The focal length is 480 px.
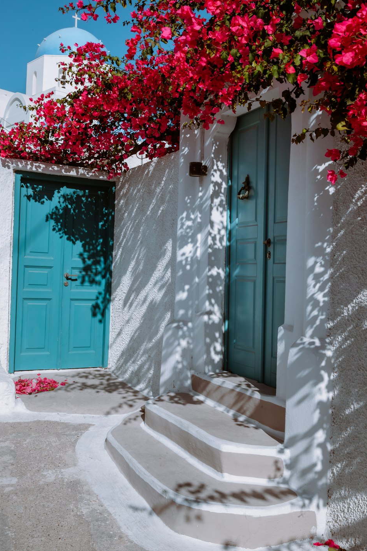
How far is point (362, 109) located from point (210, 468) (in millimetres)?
2212

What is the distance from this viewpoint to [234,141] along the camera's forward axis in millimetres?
4285

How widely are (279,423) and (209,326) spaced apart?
50.0 inches

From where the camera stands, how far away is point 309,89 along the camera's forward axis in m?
2.99

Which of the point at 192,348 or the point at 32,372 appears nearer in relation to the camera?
the point at 192,348

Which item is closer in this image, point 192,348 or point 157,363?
point 192,348

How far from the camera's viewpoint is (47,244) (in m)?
6.28

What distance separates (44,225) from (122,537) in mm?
4424

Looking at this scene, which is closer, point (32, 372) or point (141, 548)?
point (141, 548)

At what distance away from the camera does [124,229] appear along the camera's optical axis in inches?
246

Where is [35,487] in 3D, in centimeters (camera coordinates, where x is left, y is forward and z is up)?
(96, 316, -137)

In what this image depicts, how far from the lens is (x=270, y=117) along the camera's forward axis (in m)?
2.59

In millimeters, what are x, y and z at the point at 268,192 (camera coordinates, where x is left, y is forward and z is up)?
(-672, 3808, 659)

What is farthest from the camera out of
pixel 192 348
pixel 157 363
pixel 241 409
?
pixel 157 363

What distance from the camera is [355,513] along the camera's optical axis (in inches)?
98.5

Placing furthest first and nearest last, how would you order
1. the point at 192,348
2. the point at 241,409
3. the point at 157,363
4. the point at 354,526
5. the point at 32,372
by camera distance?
the point at 32,372 > the point at 157,363 > the point at 192,348 > the point at 241,409 > the point at 354,526

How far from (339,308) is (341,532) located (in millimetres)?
1190

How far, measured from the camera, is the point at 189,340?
4327 mm

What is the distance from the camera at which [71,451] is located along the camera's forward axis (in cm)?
379

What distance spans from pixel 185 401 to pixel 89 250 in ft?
10.4

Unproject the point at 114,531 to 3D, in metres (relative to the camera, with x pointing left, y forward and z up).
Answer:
(0.38, 2.69, -1.41)

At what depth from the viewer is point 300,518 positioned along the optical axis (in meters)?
2.64

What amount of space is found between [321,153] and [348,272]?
0.73m
